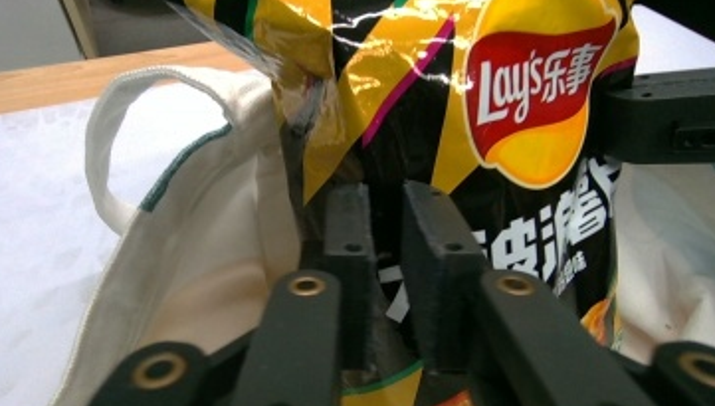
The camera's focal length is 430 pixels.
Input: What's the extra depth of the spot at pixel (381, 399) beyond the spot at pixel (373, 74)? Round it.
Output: 3 cm
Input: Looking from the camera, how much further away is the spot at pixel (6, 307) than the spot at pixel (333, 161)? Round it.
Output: 11 cm
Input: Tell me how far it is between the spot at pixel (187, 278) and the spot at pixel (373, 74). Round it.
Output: 14 cm
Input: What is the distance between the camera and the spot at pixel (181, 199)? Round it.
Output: 15 cm
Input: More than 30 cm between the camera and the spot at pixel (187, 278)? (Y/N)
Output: N
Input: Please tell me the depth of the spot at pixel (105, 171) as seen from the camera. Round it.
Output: 18 cm
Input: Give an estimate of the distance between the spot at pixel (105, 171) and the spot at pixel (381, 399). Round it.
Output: 15 cm
